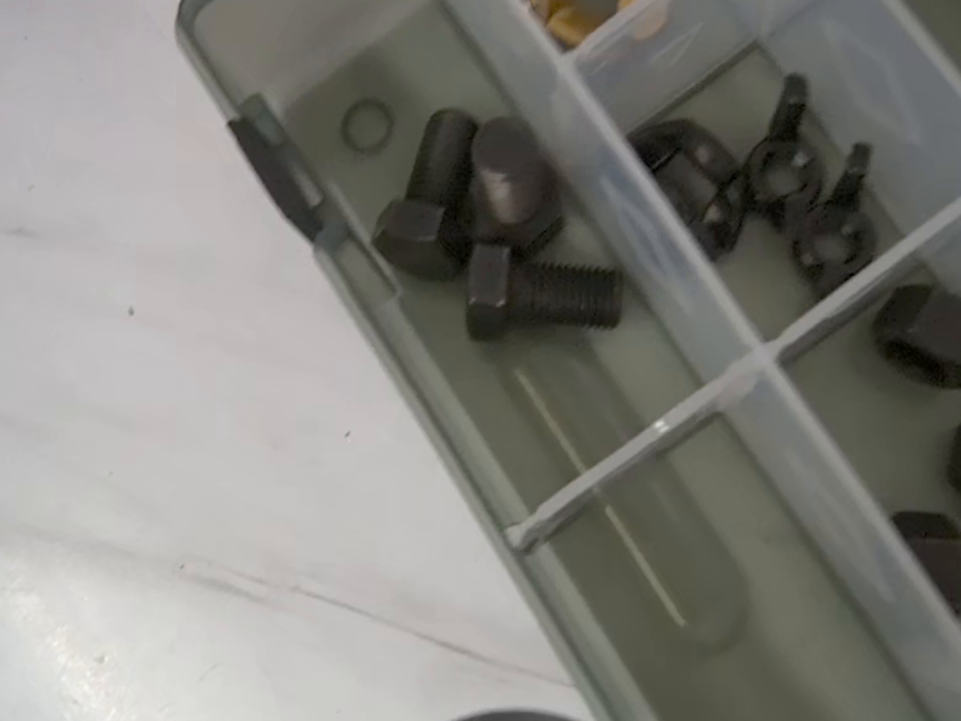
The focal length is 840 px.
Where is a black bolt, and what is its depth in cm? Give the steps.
Position in the image: (524, 293)
Endpoints: (466, 291), (620, 291)
Span in the image = 620 - 466 = 154 px
True span ≈ 3.9 cm
Distance from the camera = focal length * true span / span in the image = 840 * 3.9 / 154 = 21.3 cm
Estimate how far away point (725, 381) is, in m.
0.183
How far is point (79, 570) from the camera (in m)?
0.242
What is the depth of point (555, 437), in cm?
22.9
